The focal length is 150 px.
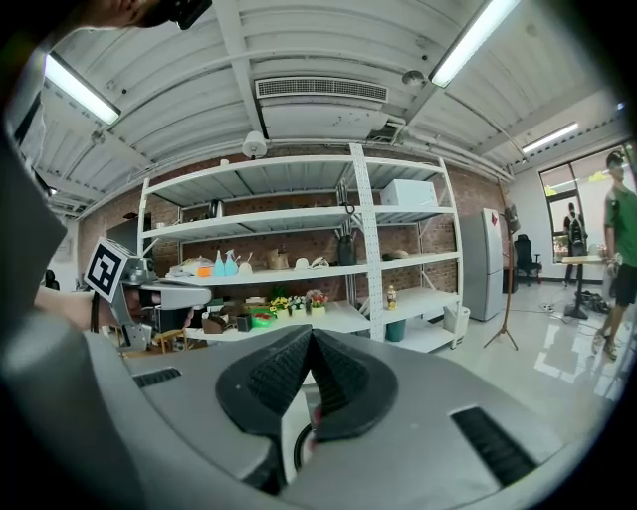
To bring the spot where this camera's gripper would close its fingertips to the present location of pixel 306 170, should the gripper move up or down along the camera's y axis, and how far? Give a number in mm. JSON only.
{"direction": "up", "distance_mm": 780}

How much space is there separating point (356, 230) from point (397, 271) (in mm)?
748

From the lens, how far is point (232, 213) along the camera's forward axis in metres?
1.592

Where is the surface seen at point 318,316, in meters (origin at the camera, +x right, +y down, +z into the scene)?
(0.038, 0.532, 1.240)

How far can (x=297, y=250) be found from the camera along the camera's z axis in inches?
64.92

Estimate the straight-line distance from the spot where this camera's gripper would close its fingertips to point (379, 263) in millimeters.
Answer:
1048

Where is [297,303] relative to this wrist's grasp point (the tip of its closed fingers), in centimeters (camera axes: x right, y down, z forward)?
(-13.1, 35.5, 111.2)

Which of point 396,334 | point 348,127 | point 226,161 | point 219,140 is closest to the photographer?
point 226,161

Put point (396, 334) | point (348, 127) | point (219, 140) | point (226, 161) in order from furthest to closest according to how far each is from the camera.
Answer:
point (219, 140) > point (348, 127) > point (396, 334) > point (226, 161)

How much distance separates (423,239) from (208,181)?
2.578 meters

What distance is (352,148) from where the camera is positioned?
40.82 inches

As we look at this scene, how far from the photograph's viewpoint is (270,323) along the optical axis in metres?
1.101

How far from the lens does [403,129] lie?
1.373m

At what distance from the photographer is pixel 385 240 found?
67.90 inches

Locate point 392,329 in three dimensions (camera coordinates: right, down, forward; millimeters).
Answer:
(773, 729, 1279)

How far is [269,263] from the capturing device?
139.9 cm

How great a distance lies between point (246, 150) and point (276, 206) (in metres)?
0.673

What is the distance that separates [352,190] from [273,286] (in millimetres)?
1431

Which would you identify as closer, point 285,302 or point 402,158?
point 285,302

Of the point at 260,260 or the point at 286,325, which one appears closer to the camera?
the point at 286,325

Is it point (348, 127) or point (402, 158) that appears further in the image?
point (402, 158)

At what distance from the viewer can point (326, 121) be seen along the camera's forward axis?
1.303 meters

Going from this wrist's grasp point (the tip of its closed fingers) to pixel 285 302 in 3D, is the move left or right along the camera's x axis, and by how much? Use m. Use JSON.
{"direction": "left", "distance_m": 0.239}

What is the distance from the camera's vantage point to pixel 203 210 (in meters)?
1.542

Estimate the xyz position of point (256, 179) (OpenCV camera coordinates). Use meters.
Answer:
(-0.527, -0.691, 1.249)

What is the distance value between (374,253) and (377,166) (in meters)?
0.794

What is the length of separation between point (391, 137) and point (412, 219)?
124.2 cm
